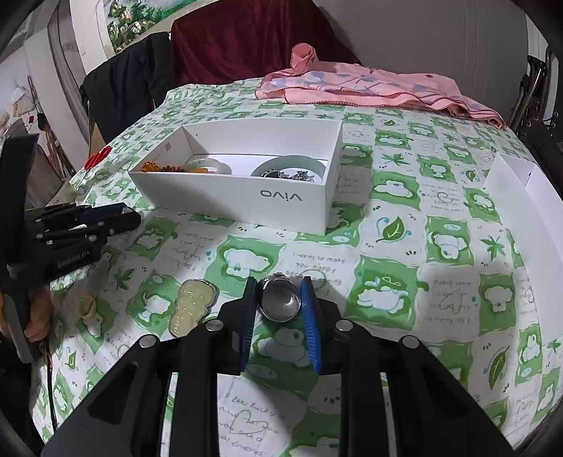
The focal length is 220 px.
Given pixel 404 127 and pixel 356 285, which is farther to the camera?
pixel 404 127

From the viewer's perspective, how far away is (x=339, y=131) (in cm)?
16.0

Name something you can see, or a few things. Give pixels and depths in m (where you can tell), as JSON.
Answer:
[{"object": "pale gourd-shaped pendant", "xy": [191, 306], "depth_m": 0.127}, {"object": "pink garment", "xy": [370, 86], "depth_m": 0.321}, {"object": "white box lid", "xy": [523, 197]}]

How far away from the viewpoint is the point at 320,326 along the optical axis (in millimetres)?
76

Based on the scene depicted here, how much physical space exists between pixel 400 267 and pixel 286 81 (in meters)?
0.437

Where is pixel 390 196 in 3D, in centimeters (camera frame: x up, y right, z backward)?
(2.6, 8.9, -16.3)

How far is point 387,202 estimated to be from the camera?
0.523ft

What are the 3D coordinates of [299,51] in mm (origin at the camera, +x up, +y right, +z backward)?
(435, 47, -409)

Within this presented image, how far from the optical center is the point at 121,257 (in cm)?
16.1

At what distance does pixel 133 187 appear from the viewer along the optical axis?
23.4cm

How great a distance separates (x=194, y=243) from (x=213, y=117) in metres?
0.282

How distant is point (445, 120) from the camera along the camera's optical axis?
0.837ft

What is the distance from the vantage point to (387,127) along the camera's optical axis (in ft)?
0.795

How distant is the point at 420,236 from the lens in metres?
0.135

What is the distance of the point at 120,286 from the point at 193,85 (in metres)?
0.660

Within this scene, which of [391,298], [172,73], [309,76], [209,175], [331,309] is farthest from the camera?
[172,73]

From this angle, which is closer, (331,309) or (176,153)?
(331,309)

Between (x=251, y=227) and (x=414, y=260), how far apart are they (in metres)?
0.119
